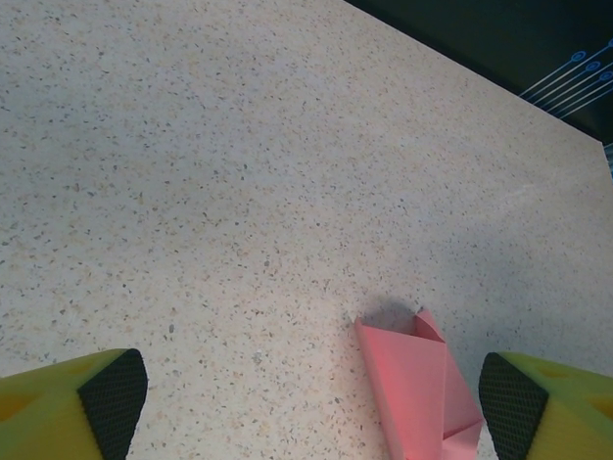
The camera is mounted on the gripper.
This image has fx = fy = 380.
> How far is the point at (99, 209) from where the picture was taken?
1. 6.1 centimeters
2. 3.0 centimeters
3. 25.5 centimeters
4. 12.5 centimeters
3
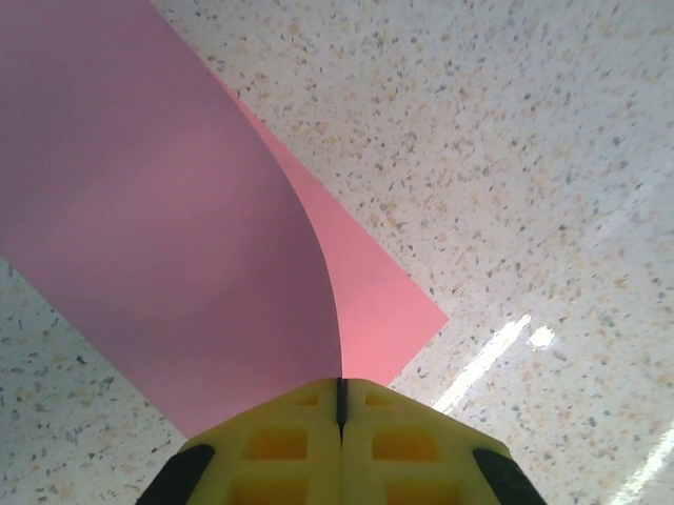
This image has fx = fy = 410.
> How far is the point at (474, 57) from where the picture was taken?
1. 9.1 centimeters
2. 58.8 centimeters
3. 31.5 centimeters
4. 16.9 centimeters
4
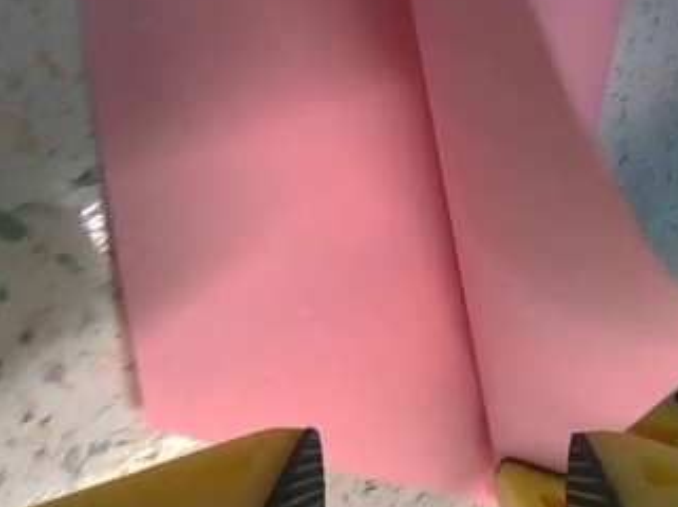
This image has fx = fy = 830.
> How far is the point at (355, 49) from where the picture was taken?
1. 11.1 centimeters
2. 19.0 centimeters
1
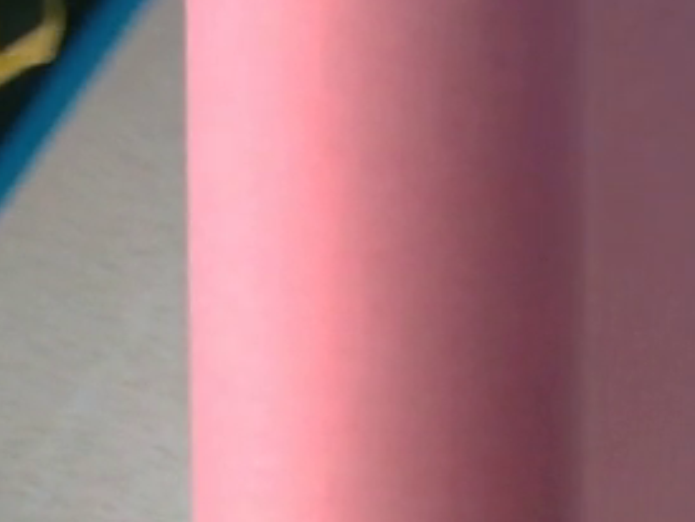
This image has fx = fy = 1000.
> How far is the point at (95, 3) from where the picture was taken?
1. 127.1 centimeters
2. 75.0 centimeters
2
